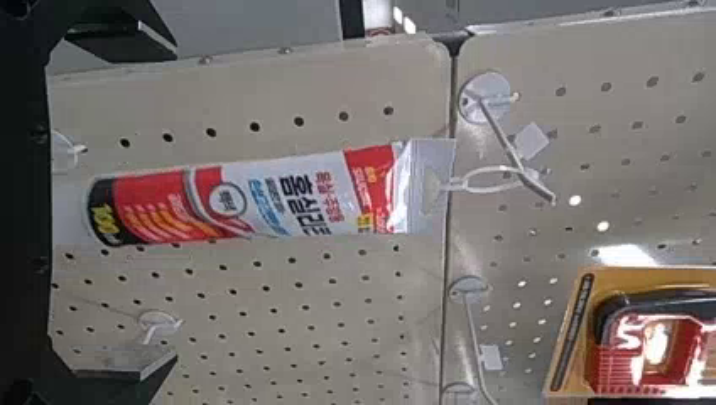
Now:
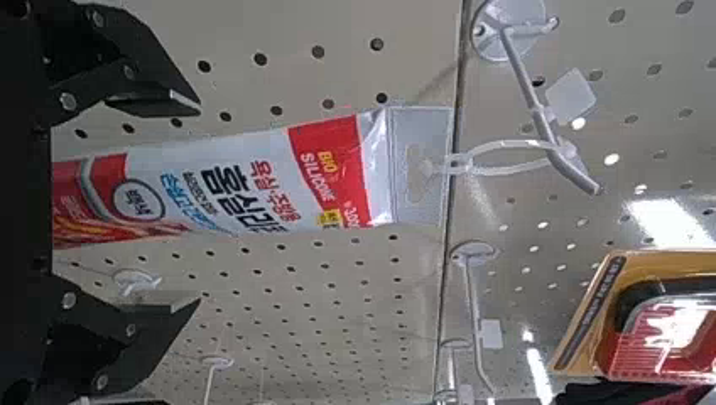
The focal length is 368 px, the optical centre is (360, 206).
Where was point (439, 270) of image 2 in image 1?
[440, 307]
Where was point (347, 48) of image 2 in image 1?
[365, 113]
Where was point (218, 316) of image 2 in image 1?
[230, 361]
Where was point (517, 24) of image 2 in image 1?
[491, 96]
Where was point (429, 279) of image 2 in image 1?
[430, 317]
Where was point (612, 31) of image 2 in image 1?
[558, 101]
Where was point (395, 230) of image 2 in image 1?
[402, 265]
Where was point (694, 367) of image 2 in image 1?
[671, 380]
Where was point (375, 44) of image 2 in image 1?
[387, 110]
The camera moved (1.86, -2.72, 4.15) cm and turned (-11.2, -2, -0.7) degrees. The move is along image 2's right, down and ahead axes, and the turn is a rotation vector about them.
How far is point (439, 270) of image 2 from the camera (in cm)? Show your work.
In image 1: (440, 307)
Lens distortion: small
Without the rotation = (440, 307) rotated by (11.2, 2, 0.7) degrees = (450, 234)
Parallax in y = 234 - 270 = -36 px
Pixels from centre = 234 - 206 = 28 px
Depth = (focal length · move down - pixels from centre · move ahead) / parallax = (368 · (-2.72) - 28 · 4.15) / (-36) = (-1000.96 - 116.2) / (-36) = -1117.16 / (-36) = 31.0 cm
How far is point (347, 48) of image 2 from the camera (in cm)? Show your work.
In image 1: (365, 113)
Lens distortion: small
Without the rotation = (365, 113) rotated by (11.2, 2, 0.7) degrees = (380, 31)
Parallax in x = 380 - 347 = 33 px
Pixels from centre = 380 - 360 = 20 px
Depth = (focal length · move right - pixels from centre · move ahead) / parallax = (368 · 1.86 - 20 · 4.15) / 33 = (684.48 - 83) / 33 = 601.48 / 33 = 18.2 cm
